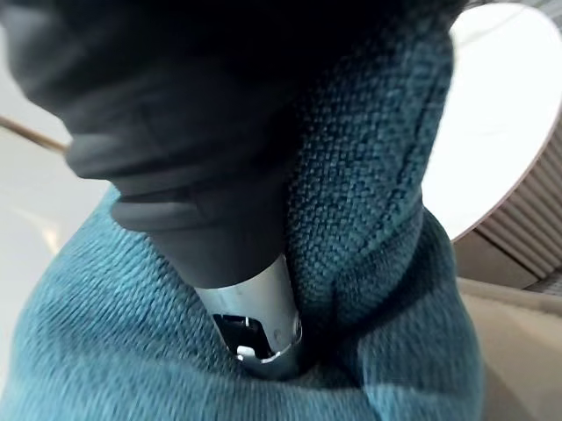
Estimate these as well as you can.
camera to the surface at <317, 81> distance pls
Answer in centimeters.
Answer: 5.4cm
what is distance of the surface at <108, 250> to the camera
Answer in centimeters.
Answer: 6.9cm
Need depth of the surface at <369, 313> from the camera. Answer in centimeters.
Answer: 6.8cm
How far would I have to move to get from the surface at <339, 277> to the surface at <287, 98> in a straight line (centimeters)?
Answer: 4.3cm
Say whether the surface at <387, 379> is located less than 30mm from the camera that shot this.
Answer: no
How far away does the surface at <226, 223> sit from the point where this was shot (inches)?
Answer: 2.3in
